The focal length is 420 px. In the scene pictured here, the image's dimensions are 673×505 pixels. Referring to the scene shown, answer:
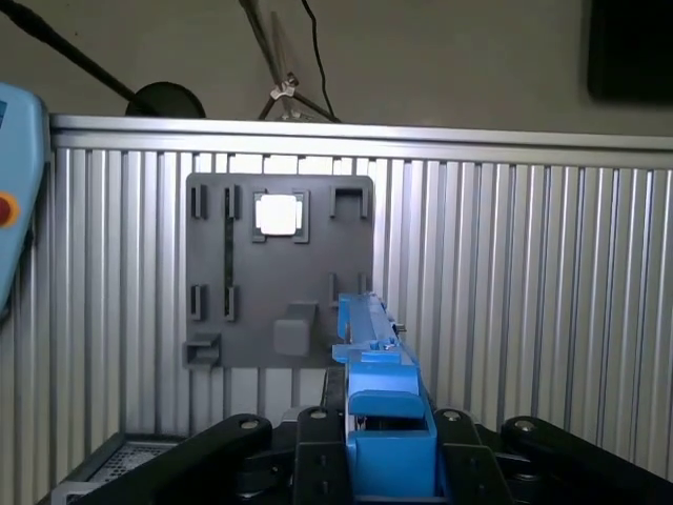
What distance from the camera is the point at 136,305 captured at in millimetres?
467

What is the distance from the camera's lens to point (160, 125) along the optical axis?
0.457 meters

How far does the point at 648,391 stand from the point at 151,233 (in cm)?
59.9

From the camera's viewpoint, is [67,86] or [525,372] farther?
[67,86]

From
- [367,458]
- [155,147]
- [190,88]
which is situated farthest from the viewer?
[190,88]

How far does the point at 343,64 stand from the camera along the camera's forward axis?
1242 millimetres

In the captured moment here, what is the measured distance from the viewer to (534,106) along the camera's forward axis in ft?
4.133

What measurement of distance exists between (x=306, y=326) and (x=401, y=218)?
0.195 metres

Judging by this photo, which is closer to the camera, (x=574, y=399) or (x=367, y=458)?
(x=367, y=458)

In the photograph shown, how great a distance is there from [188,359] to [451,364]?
28.8 centimetres

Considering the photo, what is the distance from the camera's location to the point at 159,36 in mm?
1229

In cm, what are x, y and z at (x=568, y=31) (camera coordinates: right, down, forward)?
(71.0, -69.4, 125.5)

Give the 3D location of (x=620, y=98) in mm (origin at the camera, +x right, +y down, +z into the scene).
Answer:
(869, -488, 1253)

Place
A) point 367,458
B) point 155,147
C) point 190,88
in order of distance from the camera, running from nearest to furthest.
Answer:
point 367,458 < point 155,147 < point 190,88

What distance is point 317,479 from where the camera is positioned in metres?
0.082

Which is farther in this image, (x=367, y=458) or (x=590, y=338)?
(x=590, y=338)

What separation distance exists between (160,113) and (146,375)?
969 mm

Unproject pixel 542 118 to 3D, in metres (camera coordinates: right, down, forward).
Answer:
(0.631, -0.428, 1.262)

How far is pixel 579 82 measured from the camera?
1260mm

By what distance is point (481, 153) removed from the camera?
466 mm

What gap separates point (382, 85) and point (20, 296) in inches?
42.63

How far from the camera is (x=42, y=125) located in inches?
16.96

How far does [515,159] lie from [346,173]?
0.191m
